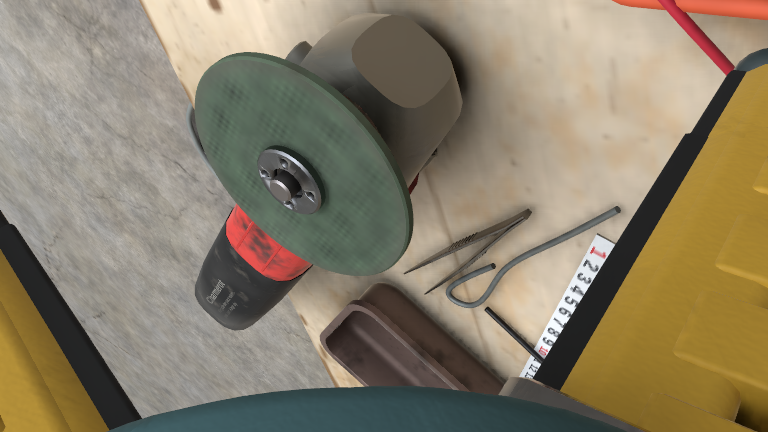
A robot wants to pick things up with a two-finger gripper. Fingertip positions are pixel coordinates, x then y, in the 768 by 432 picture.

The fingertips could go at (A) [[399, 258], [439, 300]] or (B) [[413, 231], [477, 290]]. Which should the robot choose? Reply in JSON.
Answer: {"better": "B", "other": "off_balance"}

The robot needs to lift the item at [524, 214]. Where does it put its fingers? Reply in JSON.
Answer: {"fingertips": [[414, 227], [480, 294]]}

